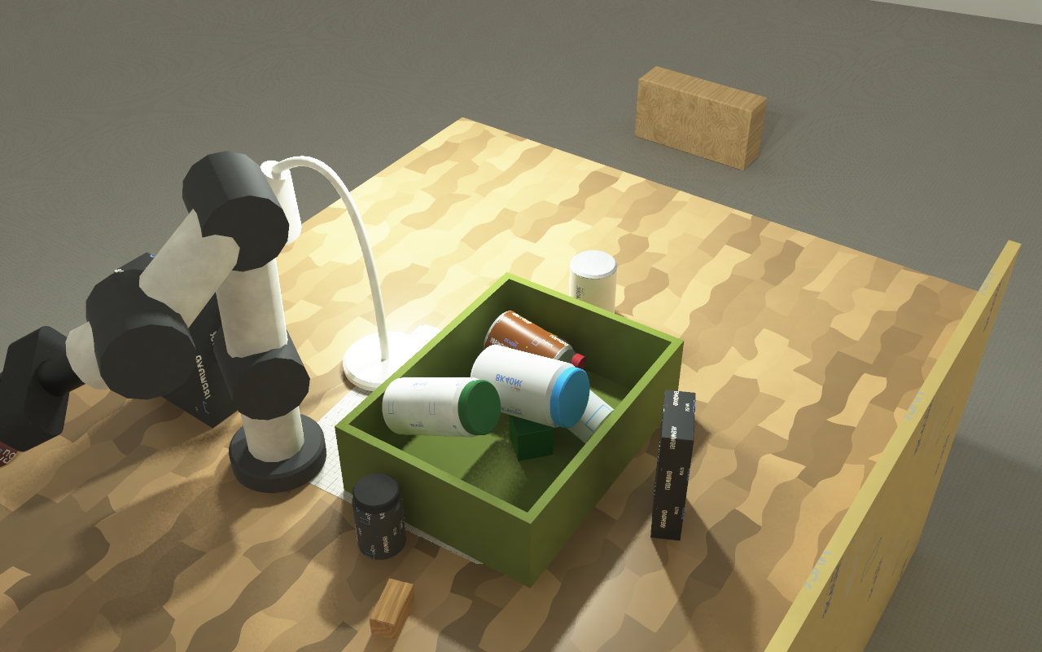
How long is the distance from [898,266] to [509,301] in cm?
70.0

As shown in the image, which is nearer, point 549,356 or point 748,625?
point 748,625

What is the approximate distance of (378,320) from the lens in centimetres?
162.5

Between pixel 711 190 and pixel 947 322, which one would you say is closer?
pixel 947 322

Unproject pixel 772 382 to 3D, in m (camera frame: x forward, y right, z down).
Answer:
(1.658, 0.380, 0.085)

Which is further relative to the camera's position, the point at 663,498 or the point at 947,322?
the point at 947,322

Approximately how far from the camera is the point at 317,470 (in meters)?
1.505

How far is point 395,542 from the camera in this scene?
138.1 cm

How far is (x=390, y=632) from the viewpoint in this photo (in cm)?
129.5

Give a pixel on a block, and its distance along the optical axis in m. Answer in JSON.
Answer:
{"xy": [530, 438], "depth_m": 1.504}

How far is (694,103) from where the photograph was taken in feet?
10.937

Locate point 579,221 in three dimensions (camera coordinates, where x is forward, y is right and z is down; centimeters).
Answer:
(199.9, 10.6, -19.0)

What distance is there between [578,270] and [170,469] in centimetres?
66.3

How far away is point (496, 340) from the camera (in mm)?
1545

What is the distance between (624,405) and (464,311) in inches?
11.64

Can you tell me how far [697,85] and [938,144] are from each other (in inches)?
31.98

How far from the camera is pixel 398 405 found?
143.3 centimetres

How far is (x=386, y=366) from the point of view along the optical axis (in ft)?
5.445
